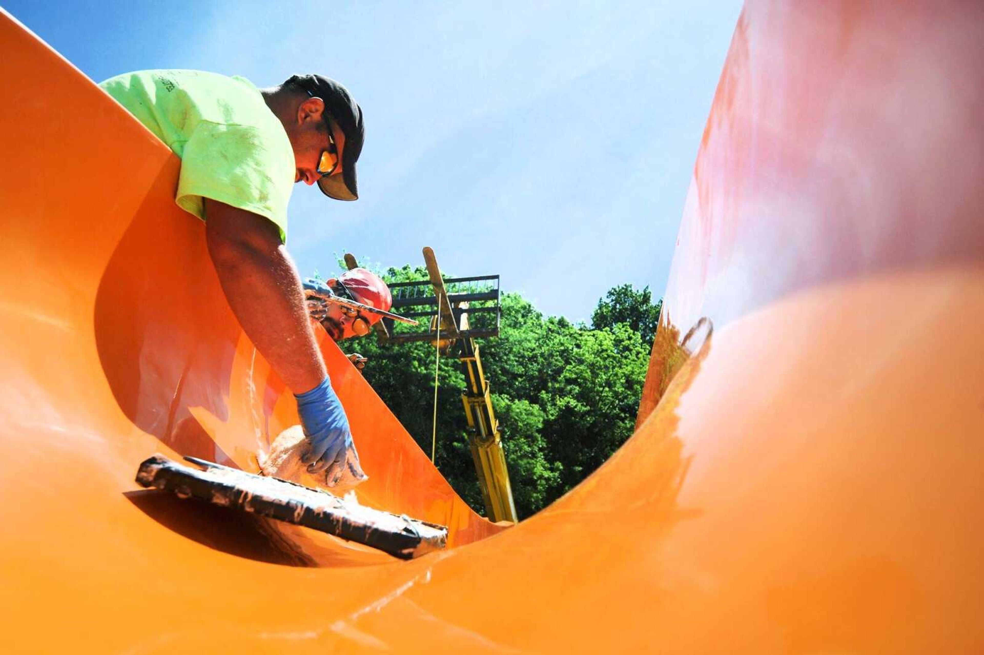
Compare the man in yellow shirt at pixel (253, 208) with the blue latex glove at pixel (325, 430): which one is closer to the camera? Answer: man in yellow shirt
